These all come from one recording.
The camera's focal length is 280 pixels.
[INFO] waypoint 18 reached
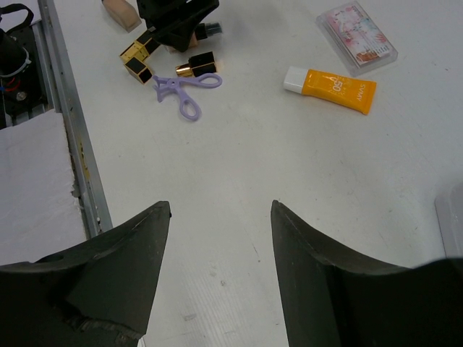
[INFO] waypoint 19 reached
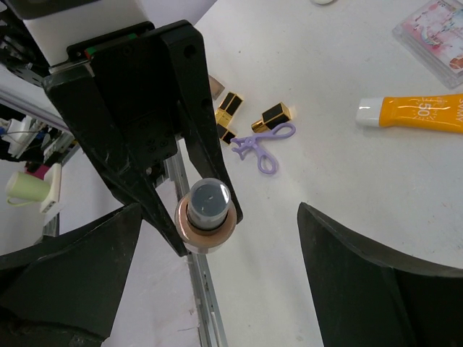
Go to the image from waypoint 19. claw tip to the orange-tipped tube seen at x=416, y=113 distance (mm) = 266
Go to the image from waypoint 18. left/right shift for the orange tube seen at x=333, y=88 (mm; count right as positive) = 137
